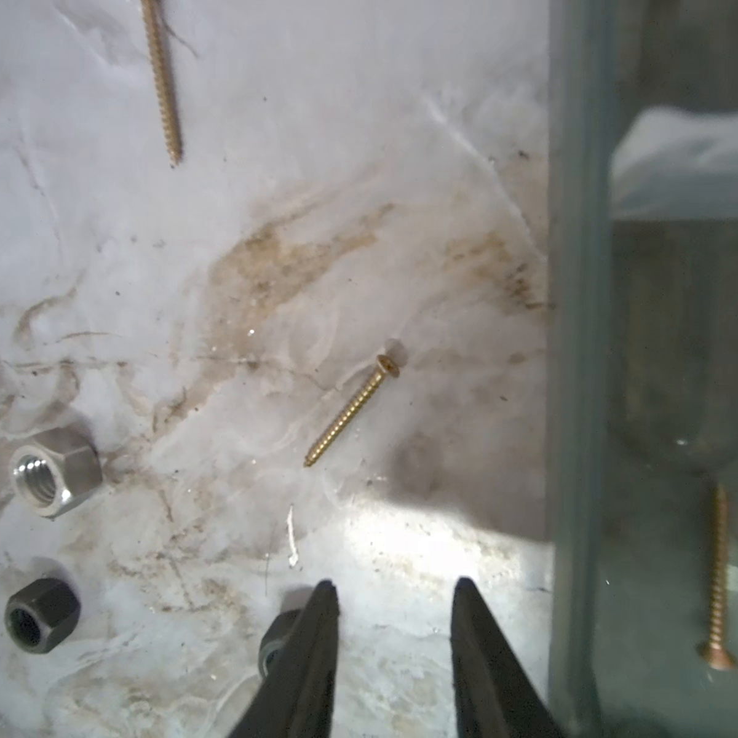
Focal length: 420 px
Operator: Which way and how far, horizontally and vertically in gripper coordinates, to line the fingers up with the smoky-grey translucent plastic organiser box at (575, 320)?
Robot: right by 4.2 centimeters, then up by 5.3 centimeters
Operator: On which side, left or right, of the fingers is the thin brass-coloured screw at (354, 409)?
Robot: left
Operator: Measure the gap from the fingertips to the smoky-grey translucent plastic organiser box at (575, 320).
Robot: 7.4 centimeters
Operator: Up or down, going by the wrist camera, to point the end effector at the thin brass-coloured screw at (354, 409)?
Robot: up
